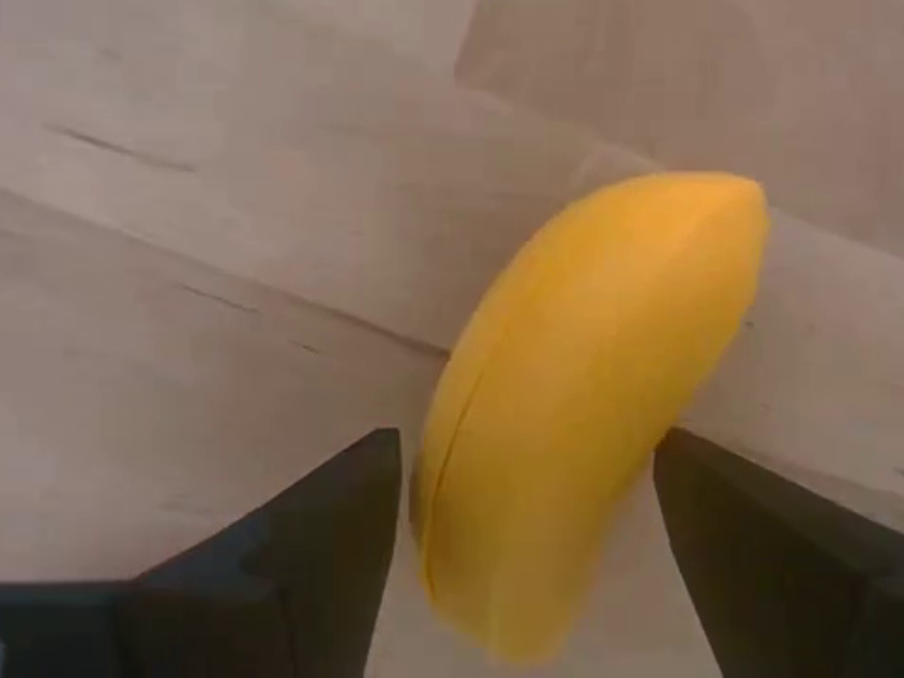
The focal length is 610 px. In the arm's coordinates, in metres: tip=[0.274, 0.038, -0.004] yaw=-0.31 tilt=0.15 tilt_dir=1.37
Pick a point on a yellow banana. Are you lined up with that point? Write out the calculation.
Yellow banana: pixel (603, 326)
Spot straight below the gripper: (537, 447)
Offset right in the image ≈ 0.009 m
Offset up in the image ≈ 0.024 m
Image right, in the arm's axes = (cos(yaw), sin(yaw)) = (cos(-0.31), sin(-0.31)) = (0.952, -0.305)
Image up, in the arm's axes = (-sin(yaw), cos(yaw)) = (0.305, 0.952)
Move = offset right · image right + offset up · image up = 0.009 · (0.952, -0.305) + 0.024 · (0.305, 0.952) = (0.016, 0.020) m
Target = tip + move = (0.274, 0.038) + (0.016, 0.020) = (0.290, 0.058) m
Distance to move = √(0.016² + 0.020²) = 0.026 m
Lined up (within 0.02 m)? 0.026 ≥ 0.02, so no
